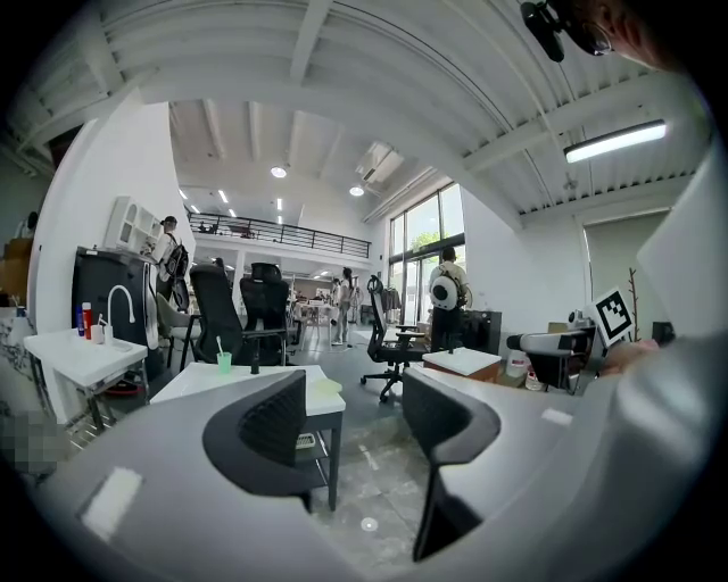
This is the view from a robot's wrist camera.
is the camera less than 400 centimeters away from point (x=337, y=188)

no

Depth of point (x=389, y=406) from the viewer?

130.4 centimeters

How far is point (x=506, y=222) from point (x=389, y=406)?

332.5 centimeters

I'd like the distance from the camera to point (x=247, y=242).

529.3 centimeters

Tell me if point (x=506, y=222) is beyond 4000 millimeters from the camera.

no

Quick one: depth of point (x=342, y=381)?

173.5 centimeters

